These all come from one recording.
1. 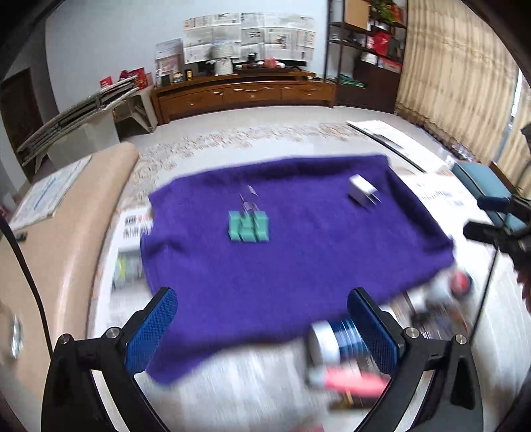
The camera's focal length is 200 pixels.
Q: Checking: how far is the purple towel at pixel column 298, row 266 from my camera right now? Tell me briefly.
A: 20.5 cm from the camera.
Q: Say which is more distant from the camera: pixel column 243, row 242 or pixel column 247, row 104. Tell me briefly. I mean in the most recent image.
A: I think pixel column 247, row 104.
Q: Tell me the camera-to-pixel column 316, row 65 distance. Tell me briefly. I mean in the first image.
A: About 170.1 cm.
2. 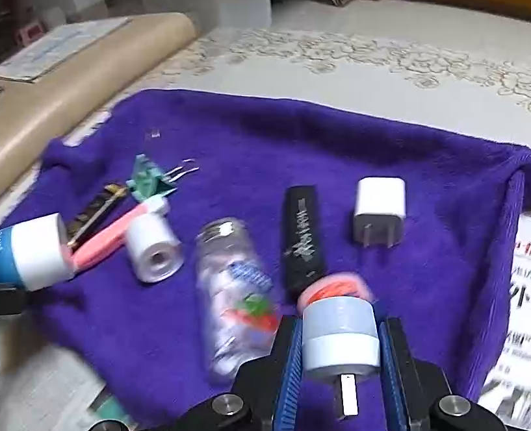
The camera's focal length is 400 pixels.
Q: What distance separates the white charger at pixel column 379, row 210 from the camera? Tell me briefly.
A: The camera is 20.3 cm from the white charger at pixel column 379, row 210.
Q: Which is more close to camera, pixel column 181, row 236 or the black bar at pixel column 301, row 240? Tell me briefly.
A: the black bar at pixel column 301, row 240
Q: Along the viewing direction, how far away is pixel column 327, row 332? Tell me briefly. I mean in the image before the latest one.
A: About 13.7 cm from the camera.
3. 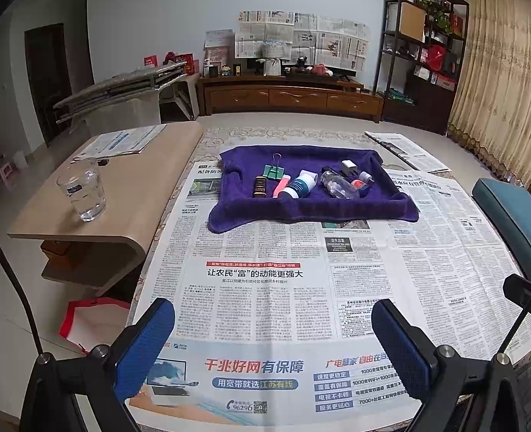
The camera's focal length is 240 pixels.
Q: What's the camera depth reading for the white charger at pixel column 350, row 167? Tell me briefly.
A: Roughly 49.0 cm.
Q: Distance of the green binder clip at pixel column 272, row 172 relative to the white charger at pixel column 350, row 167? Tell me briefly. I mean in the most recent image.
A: roughly 17.2 cm
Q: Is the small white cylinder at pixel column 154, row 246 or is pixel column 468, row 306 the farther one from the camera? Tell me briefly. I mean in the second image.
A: Looks like the small white cylinder at pixel column 154, row 246.
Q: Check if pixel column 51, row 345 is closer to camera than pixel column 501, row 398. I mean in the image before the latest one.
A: Nope.
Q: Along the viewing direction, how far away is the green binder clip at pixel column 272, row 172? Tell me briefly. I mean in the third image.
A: It's 48.4 cm away.
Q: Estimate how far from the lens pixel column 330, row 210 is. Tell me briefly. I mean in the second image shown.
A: I'd estimate 24.5 cm.
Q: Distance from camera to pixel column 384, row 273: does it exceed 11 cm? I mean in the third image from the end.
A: Yep.
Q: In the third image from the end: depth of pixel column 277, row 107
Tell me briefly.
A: I'd estimate 172.1 cm.
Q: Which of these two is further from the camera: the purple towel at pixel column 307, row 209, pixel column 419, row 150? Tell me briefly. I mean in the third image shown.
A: Pixel column 419, row 150 is the farther one.
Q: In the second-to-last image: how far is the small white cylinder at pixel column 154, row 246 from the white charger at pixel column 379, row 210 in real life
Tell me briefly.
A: Around 12.5 cm.
